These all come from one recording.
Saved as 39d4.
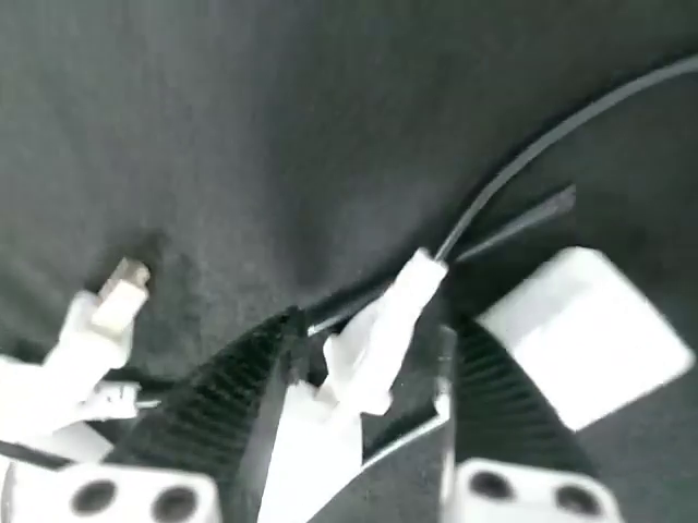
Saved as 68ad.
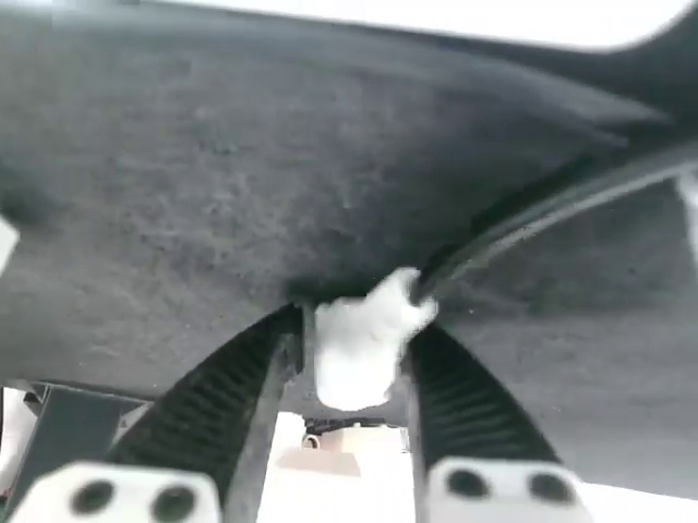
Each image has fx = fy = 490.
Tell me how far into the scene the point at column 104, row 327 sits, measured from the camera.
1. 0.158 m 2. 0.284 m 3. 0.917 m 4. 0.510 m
1
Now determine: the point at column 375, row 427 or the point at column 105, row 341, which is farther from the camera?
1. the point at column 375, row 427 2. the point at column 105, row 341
1
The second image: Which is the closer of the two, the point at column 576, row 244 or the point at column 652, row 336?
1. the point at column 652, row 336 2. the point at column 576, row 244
2
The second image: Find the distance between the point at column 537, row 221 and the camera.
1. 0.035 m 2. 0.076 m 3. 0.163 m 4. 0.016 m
2
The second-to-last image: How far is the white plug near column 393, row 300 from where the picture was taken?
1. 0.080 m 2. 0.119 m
2
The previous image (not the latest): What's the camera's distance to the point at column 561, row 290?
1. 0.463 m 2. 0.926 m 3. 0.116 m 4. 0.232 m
3
